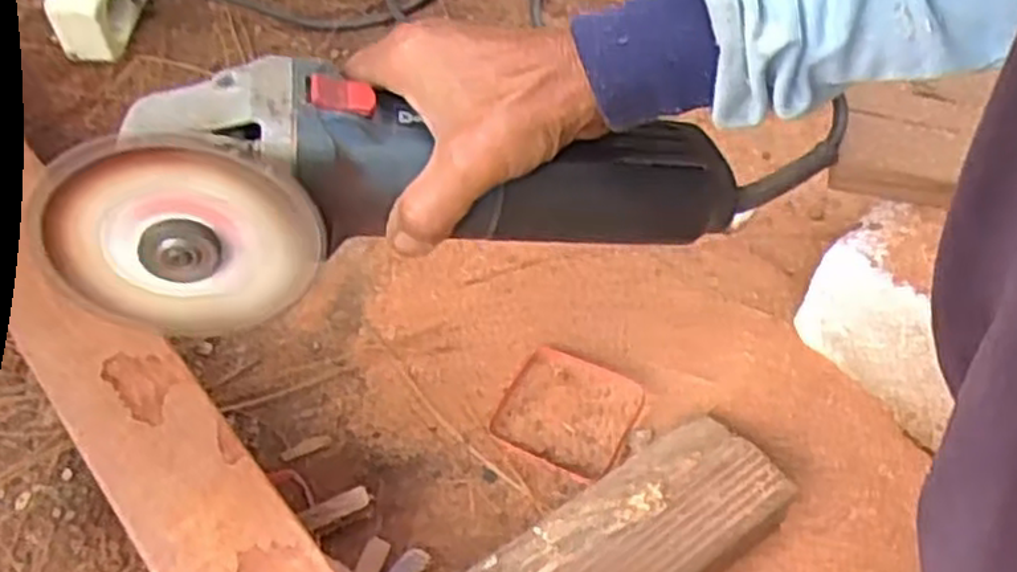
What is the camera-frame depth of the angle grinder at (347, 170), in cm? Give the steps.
Edges: (40, 256), (842, 98)
Actual size parallel to the image plane ≈ 35.8 cm
Size in the image = sqrt((842 - 40)^2 + (256 - 98)^2) = 817 px
Focal length ≈ 940 px
Depth = focal length * actual size / size in the image = 940 * 35.8 / 817 = 41.2 cm
